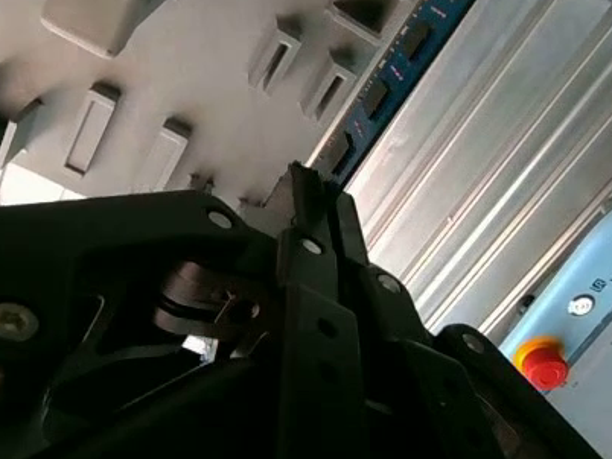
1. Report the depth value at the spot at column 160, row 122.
About 0.368 metres.
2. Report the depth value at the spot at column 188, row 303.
About 0.116 metres.
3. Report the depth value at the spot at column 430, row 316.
About 0.459 metres.
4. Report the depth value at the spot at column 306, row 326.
About 0.095 metres.
